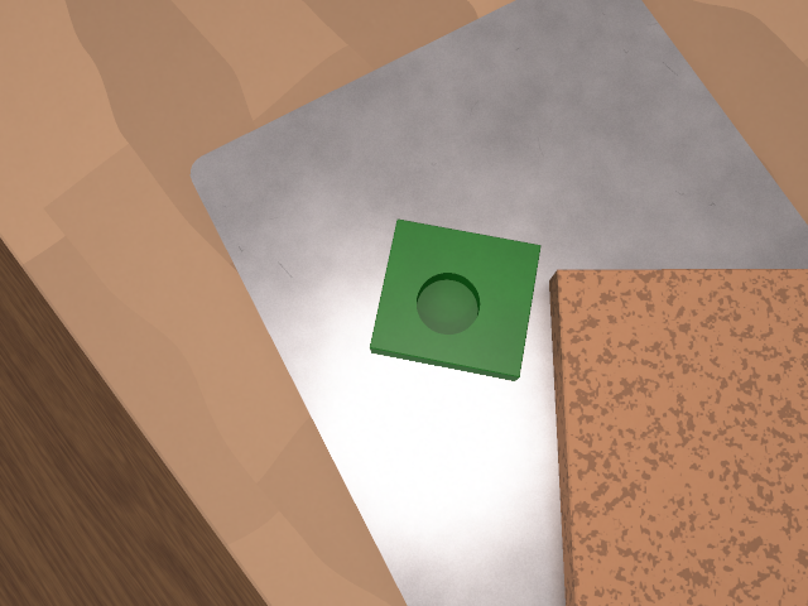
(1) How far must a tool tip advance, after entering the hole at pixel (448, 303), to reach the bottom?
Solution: 0.012 m
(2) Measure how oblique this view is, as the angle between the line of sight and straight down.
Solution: 13°
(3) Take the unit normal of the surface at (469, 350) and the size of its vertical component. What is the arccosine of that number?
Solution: 0°
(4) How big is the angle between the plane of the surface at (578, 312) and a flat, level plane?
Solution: 0°
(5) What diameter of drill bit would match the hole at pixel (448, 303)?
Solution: 0.029 m
